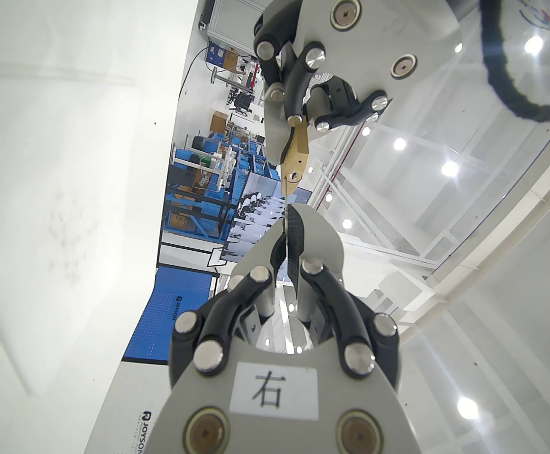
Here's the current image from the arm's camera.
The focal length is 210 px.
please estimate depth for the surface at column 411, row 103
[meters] 5.229
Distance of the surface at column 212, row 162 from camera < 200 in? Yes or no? Yes.
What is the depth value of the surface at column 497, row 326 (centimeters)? 288.3
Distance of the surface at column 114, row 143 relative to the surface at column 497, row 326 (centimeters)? 481.6
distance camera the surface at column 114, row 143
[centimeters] 22.1
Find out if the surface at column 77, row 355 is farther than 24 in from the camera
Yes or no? No.
